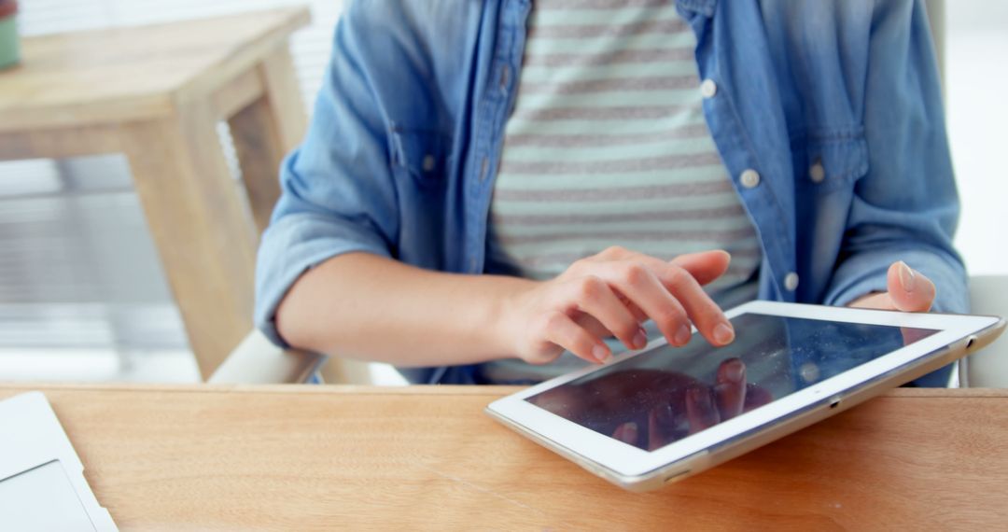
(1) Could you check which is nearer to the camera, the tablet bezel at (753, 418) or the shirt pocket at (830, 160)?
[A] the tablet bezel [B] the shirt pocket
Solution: A
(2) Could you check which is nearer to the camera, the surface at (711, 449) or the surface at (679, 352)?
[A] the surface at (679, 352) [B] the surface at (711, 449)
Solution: B
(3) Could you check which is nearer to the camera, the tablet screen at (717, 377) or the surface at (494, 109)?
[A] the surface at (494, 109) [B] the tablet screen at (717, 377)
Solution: B
